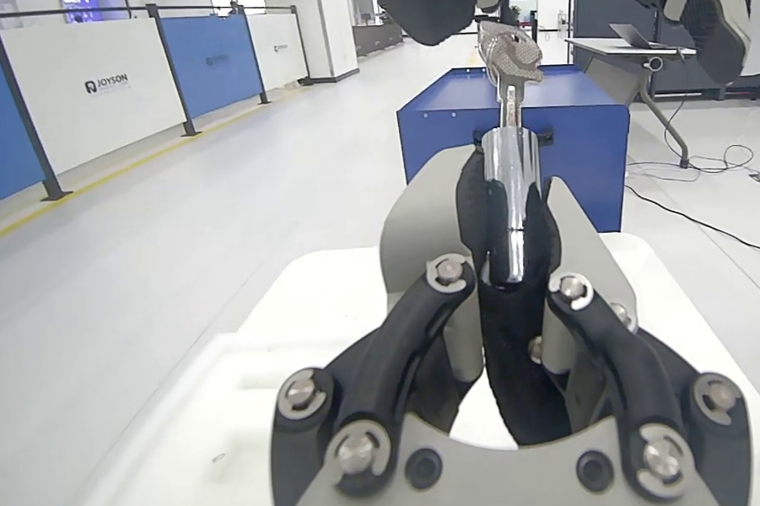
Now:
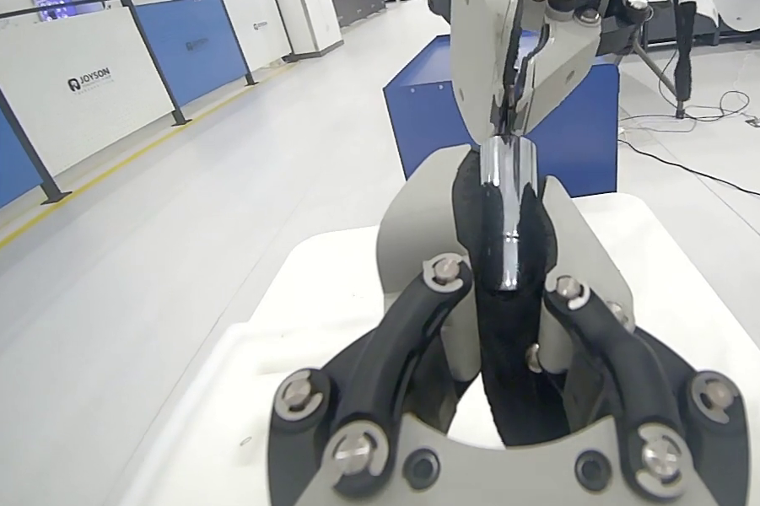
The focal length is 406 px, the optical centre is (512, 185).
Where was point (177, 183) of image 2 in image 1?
[179, 192]
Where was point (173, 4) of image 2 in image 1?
[198, 20]
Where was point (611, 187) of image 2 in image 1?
[616, 228]
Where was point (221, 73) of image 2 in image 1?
[236, 90]
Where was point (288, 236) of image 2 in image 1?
[283, 255]
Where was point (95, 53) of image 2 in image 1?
[116, 59]
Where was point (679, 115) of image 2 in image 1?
[683, 164]
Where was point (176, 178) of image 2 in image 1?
[179, 187]
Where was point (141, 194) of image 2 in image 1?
[141, 200]
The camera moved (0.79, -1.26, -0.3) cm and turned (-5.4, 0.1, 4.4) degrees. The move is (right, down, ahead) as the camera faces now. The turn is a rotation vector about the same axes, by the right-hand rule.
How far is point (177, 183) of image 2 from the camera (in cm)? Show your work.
Same point in image 1: (179, 192)
Lens distortion: too large to triangulate
Estimated depth ≈ 244.6 cm
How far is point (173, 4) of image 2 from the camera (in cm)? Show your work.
Same point in image 1: (198, 20)
Lens distortion: too large to triangulate
Estimated depth ≈ 369.0 cm
